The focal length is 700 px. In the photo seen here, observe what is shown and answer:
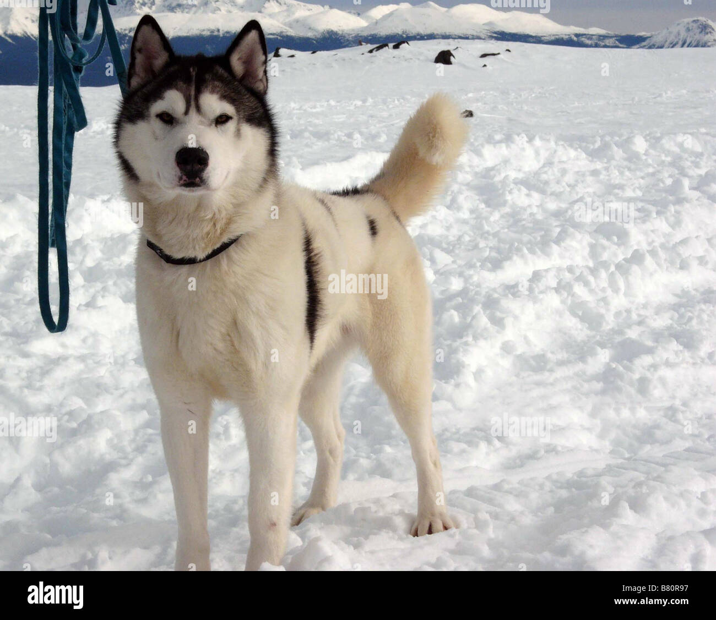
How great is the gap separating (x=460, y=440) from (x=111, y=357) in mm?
2423

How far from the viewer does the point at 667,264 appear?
21.2 feet

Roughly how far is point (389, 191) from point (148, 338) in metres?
1.58

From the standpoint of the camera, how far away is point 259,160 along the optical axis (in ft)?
8.11

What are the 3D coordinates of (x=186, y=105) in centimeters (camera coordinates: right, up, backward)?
(-57, 68, -232)

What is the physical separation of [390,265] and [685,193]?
6.37 metres

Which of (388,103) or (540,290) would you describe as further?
(388,103)

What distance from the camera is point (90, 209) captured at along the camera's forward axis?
6328 millimetres

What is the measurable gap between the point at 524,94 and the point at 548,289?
505 inches

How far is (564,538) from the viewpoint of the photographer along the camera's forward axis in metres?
2.57

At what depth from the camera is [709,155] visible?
988cm

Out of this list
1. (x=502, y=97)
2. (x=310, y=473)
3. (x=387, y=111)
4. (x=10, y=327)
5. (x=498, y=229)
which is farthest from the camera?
(x=502, y=97)

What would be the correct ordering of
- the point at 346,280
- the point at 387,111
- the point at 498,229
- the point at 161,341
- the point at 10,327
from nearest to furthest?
1. the point at 161,341
2. the point at 346,280
3. the point at 10,327
4. the point at 498,229
5. the point at 387,111

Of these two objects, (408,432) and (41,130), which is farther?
(408,432)

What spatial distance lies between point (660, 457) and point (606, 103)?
1362 cm

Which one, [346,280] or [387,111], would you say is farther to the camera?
[387,111]

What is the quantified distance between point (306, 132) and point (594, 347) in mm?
7000

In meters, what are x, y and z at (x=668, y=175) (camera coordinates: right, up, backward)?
(4.01, 1.73, -9.04)

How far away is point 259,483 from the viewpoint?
2494 mm

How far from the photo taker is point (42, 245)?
9.16 ft

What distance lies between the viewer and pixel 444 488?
11.3 ft

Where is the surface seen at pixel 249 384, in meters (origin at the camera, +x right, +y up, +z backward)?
(-0.38, -0.26, -2.44)

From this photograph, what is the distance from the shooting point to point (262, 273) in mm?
2418
